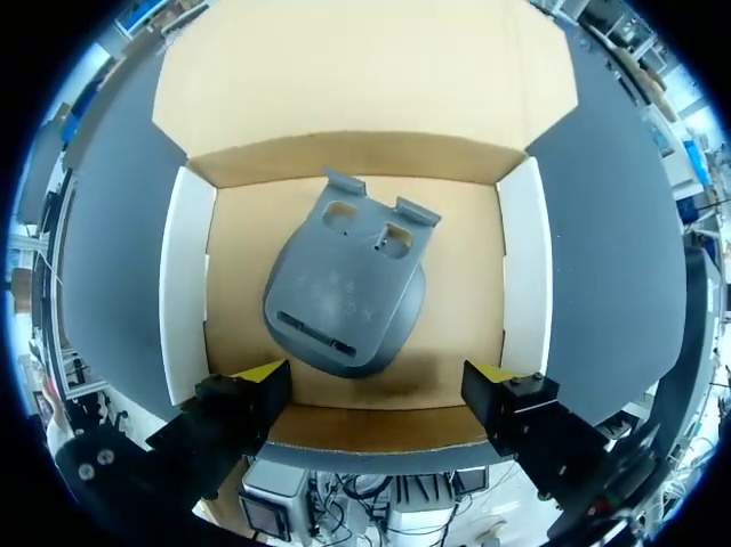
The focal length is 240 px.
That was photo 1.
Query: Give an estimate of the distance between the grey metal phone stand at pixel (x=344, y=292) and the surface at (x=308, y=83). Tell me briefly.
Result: Somewhere around 4.2 inches.
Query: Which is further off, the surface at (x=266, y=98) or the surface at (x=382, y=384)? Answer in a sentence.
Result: The surface at (x=382, y=384) is further.
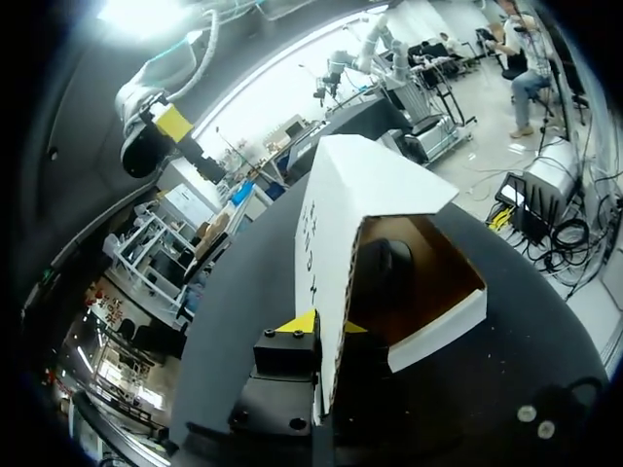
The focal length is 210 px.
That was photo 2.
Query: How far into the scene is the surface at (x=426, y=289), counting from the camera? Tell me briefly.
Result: Roughly 6.1 inches.
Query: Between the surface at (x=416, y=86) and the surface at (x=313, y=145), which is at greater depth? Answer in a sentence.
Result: It's the surface at (x=416, y=86).
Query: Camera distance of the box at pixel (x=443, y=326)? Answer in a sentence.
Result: It's 4.3 inches away.
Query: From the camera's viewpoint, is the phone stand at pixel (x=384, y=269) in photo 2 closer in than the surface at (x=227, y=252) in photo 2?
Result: yes
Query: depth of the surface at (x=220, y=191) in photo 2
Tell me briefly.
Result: About 176.3 inches from the camera.
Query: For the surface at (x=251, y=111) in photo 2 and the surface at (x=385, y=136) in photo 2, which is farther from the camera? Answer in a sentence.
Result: That's the surface at (x=251, y=111) in photo 2.
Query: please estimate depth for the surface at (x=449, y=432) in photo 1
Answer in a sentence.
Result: The depth is 4.1 inches.
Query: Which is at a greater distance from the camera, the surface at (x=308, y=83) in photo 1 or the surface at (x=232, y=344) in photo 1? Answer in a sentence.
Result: That would be the surface at (x=232, y=344) in photo 1.
